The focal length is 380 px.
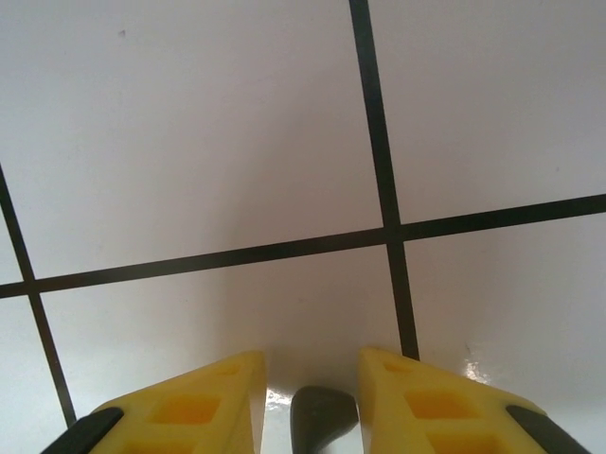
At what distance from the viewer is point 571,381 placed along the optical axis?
0.086 metres

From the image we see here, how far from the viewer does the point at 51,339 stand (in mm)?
106

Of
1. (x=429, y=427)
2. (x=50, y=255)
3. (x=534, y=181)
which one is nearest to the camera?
(x=429, y=427)

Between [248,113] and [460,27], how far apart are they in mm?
49

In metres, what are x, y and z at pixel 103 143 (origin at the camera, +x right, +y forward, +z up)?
(-0.050, 0.093, 0.022)

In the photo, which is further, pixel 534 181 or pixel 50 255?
pixel 50 255

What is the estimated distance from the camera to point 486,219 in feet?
0.272

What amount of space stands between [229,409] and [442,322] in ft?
0.173

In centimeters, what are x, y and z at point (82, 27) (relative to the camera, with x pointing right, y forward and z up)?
(-5.3, 8.9, 4.9)

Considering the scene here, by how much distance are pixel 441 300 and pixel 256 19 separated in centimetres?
7.7

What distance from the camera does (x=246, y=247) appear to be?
92mm

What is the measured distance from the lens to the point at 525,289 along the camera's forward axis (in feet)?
0.276

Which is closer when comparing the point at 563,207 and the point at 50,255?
the point at 563,207

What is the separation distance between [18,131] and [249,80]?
6.3cm

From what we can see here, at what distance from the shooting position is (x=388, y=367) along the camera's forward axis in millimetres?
79

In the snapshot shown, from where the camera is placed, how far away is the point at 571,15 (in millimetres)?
74

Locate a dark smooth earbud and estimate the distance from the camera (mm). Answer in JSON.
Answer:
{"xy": [323, 418], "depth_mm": 92}

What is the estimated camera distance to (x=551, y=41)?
0.246 ft
